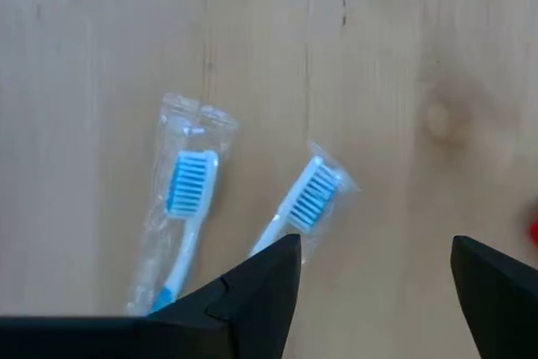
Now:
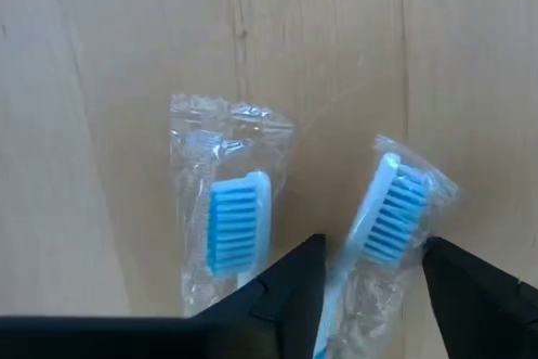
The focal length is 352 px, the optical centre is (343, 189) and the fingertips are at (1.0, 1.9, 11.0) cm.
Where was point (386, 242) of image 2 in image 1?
[305, 212]
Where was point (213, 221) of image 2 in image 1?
[175, 177]
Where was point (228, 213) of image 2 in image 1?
[186, 173]
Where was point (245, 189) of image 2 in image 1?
[200, 159]
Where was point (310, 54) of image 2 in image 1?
[251, 82]
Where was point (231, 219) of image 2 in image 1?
[187, 178]
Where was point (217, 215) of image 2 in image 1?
[178, 173]
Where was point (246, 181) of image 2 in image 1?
[202, 155]
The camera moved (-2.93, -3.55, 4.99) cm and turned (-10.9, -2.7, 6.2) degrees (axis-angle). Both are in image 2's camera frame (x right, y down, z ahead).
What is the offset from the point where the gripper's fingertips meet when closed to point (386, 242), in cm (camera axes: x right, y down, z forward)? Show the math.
Same point in image 1: (305, 212)
Lens distortion: small
Without the rotation = (305, 212) rotated by (10.9, 2.7, -6.2) degrees = (321, 148)
Parallax in y = 148 - 242 = -94 px
Pixels from centre = 148 - 189 = -41 px
Depth = (focal length × move down - pixels from centre × move ahead) / parallax = (352 × (-3.55) - (-41) × 4.99) / (-94) = (-1249.6 - (-204.59)) / (-94) = -1045.01 / (-94) = 11.1 cm
Right of the camera = (x - centre x) × depth / focal length = (386 - 343) × 11.1 / 352 = 1.4 cm
Down from the camera = (y - centre y) × depth / focal length = (242 - 189) × 11.1 / 352 = 1.7 cm
From the fingertips = (right, down, depth) - fingertips = (1.4, 1.7, 11.1) - (1.0, 1.9, 11.0) = (0.4, -0.2, 0.1) cm
Between the fingers? yes
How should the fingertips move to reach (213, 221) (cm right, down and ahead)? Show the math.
Same point in image 1: (175, 177)
Lens distortion: small
Without the rotation = (175, 177) rotated by (10.9, 2.7, -6.2) degrees = (188, 127)
Parallax in y = 127 - 221 = -94 px
Pixels from centre = 127 - 189 = -62 px
Depth = (focal length × move down - pixels from centre × move ahead) / parallax = (352 × (-3.55) - (-62) × 4.99) / (-94) = (-1249.6 - (-309.38)) / (-94) = -940.22 / (-94) = 10.0 cm
Right of the camera = (x - centre x) × depth / focal length = (213 - 343) × 10.0 / 352 = -3.7 cm
Down from the camera = (y - centre y) × depth / focal length = (221 - 189) × 10.0 / 352 = 0.9 cm
From the fingertips = (right, down, depth) - fingertips = (-3.7, 0.9, 10.0) - (1.0, 1.9, 11.0) = (-4.7, -1.0, -1.0) cm
Between the fingers? maybe
